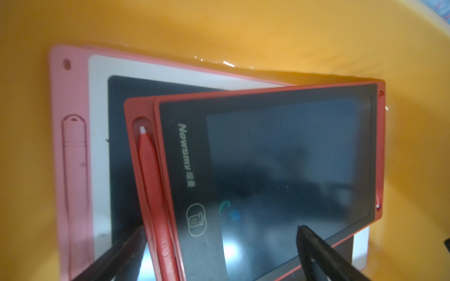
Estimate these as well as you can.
How far left/right, up/down and in/out from the fingertips is the red stylus at <147, 151> (m)? Round it. Use a full sentence. Answer: The fingertips will meet the red stylus at <147, 151> after a gripper-frame move of 0.04 meters to the left, 0.04 meters up and 0.01 meters forward.
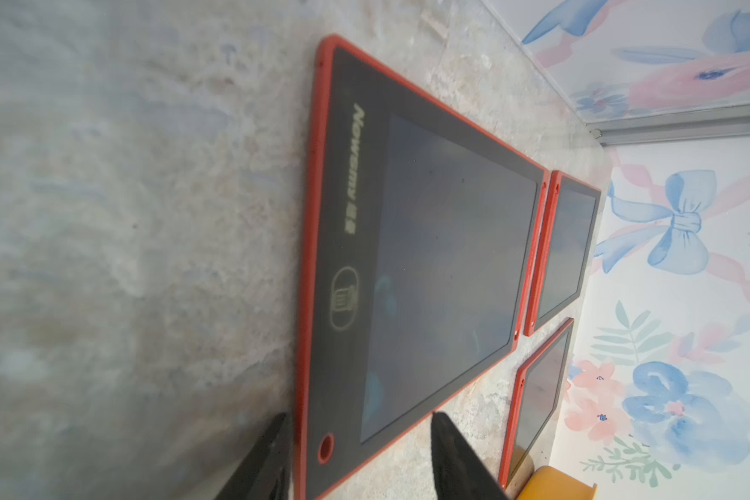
How far left/right, up/down and in/out from the fingertips is the red tablet at <425, 201> (m)? Round it. Use a full sentence. Answer: The fingertips will meet the red tablet at <425, 201> after a gripper-frame move of 0.03 meters to the right, 0.05 meters up and 0.06 meters forward.
